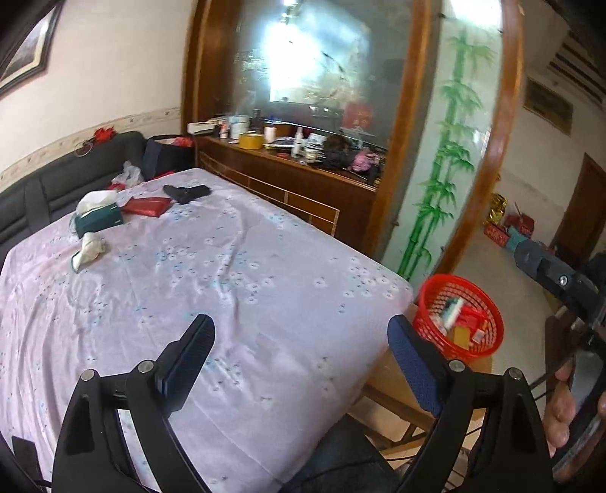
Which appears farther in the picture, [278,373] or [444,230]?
[444,230]

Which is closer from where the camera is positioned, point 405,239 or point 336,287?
point 336,287

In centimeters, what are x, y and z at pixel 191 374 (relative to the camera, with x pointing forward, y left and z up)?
(7.8, 4.5, -5.0)

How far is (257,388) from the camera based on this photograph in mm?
252

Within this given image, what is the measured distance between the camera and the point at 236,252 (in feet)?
1.52

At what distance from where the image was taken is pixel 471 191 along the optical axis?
459 mm

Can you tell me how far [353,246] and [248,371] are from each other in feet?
1.95

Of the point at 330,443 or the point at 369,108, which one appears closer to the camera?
the point at 330,443

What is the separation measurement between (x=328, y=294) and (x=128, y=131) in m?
1.84

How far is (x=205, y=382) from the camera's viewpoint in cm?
24.6

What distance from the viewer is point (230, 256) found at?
0.45 meters

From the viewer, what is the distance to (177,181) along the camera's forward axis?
72.7 cm

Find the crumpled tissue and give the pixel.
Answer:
[89,252]

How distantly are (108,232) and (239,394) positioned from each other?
497 mm

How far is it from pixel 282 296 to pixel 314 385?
164 millimetres

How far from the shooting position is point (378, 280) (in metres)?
0.45

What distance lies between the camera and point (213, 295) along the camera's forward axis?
0.37m

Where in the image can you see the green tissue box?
[99,220]

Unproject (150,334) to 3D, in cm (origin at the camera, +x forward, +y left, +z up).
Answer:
(28.2, 22.7, -12.3)
